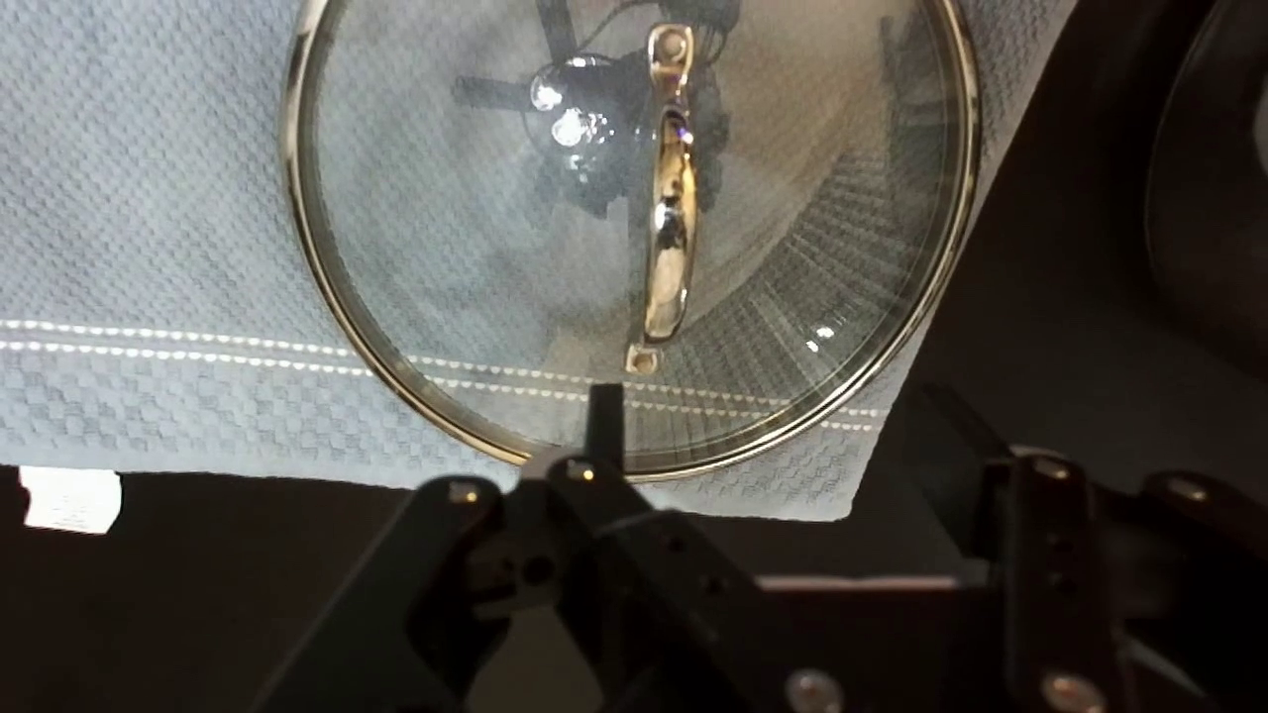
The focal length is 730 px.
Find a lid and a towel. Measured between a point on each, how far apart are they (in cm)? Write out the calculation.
Lid: at (476, 228), depth: about 27.2 cm
Towel: at (149, 228), depth: about 25.8 cm
Offset in the image plane: about 11.3 cm
Depth offset = 27.2 - 25.8 = 1.4 cm
Distance = sqrt(offset in the image plane^2 + depth offset^2) = sqrt(11.3^2 + 1.4^2) = 11.4 cm
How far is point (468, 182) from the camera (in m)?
0.264
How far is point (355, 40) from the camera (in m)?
0.238
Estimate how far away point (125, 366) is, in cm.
27.9
